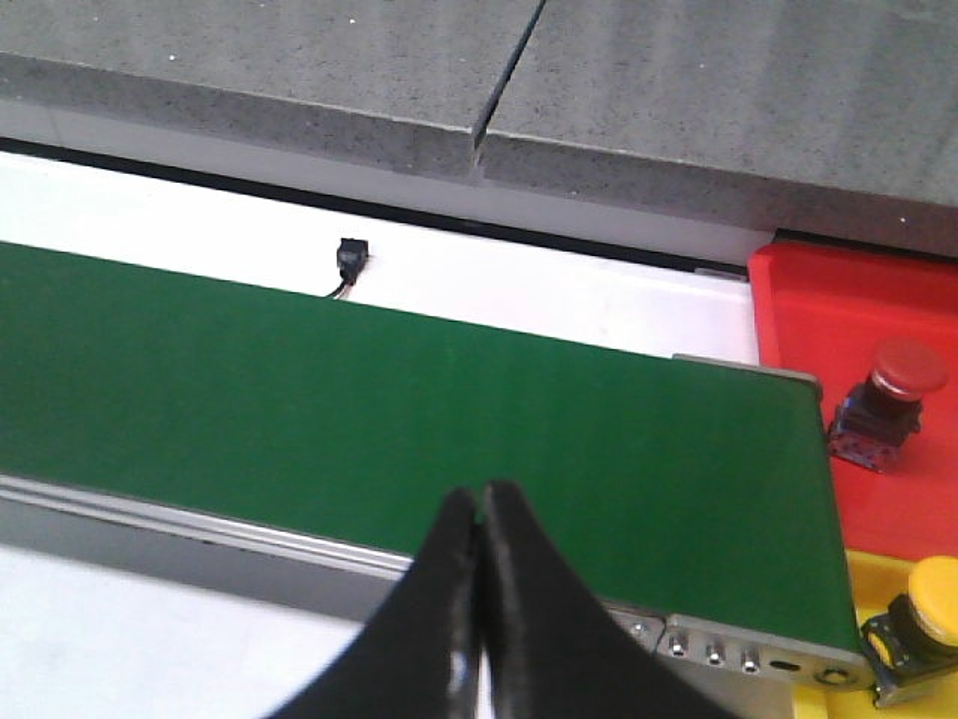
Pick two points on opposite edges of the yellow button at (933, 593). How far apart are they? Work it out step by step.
Real span ≈ 3.1 cm
Edges: (933, 557), (933, 637)
Span in the image = 637 - 557 = 80 px
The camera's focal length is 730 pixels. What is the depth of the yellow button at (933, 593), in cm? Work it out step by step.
Depth = focal length × real span / span in the image = 730 × 3.1 / 80 = 28.3 cm
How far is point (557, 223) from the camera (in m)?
0.562
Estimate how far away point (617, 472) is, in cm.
33.7
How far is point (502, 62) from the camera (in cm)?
58.7
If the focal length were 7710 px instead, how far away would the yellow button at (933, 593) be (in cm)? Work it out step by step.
Depth = focal length × real span / span in the image = 7710 × 3.1 / 80 = 298.8 cm
